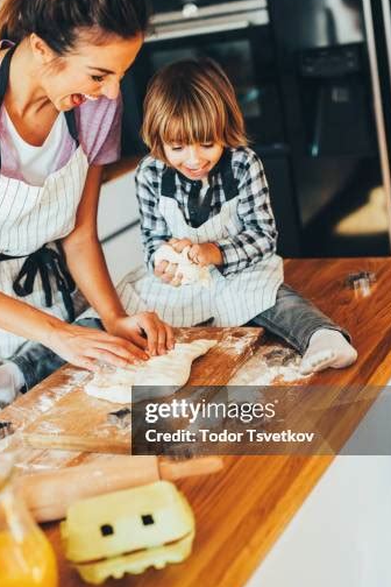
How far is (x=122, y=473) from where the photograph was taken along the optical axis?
1.05 metres

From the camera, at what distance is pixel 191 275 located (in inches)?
61.1

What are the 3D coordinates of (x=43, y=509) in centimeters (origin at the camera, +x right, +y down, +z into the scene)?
(-17, 25, 104)

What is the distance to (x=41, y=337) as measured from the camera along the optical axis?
1.46 meters

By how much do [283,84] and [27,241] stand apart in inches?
63.2

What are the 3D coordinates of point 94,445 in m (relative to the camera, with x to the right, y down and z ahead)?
(-0.13, 0.20, 1.21)

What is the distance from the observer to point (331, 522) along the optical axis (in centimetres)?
117

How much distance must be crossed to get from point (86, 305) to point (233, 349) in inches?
18.6

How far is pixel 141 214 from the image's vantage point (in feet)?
5.71

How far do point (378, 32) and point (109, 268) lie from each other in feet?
3.67

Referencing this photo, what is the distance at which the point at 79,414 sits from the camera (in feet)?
4.19

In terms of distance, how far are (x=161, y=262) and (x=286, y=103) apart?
1.61m

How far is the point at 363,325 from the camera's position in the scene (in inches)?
58.1

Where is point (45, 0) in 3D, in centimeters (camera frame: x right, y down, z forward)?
(-22, -44, 137)

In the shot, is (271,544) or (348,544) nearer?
(271,544)

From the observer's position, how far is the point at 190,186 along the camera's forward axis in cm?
168

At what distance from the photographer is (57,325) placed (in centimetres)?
147

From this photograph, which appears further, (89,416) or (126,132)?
(126,132)

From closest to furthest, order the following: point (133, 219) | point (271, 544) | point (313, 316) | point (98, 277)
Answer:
point (271, 544) → point (313, 316) → point (98, 277) → point (133, 219)

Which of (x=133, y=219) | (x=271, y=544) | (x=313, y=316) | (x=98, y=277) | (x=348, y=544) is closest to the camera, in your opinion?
(x=271, y=544)

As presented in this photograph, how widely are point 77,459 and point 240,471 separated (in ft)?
0.73

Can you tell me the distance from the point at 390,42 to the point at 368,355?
171 cm

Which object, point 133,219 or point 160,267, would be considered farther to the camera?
point 133,219
